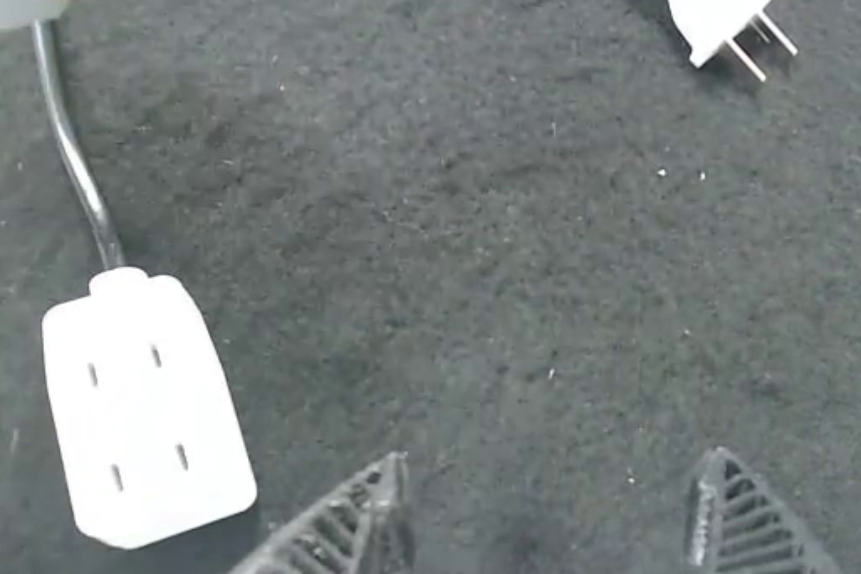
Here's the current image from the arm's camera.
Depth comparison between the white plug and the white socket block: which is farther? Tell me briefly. The white plug.
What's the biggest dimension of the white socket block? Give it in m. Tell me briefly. That's around 0.053m.
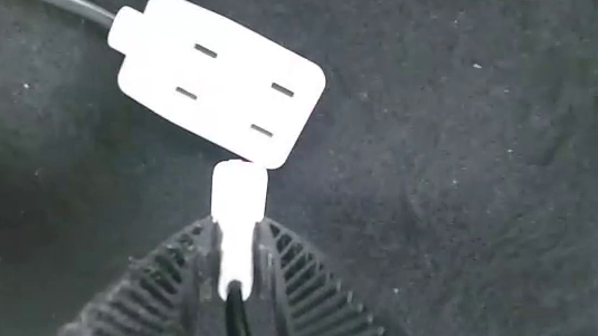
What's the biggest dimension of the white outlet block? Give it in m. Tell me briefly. That's around 0.058m.
